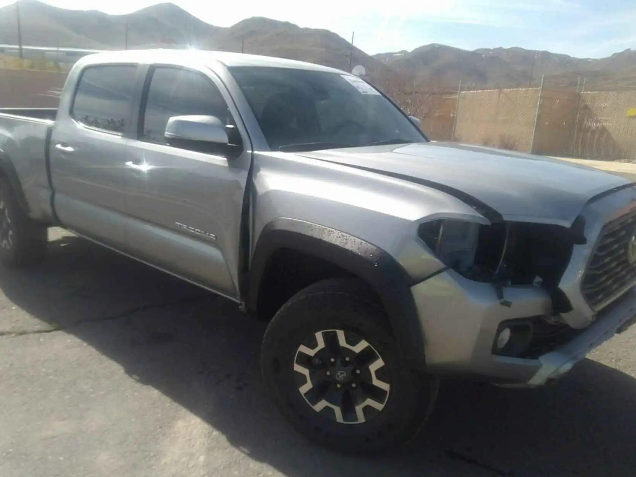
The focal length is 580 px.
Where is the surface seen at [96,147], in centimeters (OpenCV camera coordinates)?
(-153, -63, 399)

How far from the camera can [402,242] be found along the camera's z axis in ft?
7.81

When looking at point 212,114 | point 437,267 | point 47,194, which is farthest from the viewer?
point 47,194

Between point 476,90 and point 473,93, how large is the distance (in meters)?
1.28

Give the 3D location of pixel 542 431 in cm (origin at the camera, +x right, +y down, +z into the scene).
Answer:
(119, 102, 309)

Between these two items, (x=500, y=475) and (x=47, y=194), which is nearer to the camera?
(x=500, y=475)

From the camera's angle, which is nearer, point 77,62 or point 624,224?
point 624,224

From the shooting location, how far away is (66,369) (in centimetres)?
345

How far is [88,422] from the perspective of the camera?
9.64 feet

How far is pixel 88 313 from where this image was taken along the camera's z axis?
430 cm

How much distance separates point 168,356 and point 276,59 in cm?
215

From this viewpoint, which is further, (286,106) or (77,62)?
(77,62)

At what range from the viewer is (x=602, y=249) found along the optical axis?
8.63 ft

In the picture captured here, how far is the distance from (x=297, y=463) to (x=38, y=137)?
11.0 ft

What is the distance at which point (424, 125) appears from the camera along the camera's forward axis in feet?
82.4

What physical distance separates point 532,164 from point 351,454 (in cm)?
180

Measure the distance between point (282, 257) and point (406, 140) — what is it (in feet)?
4.79

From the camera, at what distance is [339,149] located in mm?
3328

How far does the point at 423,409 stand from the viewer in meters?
2.53

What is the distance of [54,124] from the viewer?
14.7ft

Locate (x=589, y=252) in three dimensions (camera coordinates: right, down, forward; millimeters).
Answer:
(1141, 57, 2469)

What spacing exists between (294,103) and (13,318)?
8.32 ft

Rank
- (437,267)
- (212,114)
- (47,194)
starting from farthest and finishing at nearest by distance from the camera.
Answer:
(47,194) → (212,114) → (437,267)
